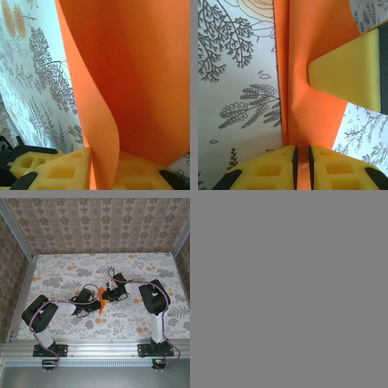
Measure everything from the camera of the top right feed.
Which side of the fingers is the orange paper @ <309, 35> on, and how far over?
0.3 cm right.

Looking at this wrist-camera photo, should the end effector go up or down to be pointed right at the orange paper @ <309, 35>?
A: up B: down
A

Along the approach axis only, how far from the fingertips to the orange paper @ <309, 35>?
2.5 cm.

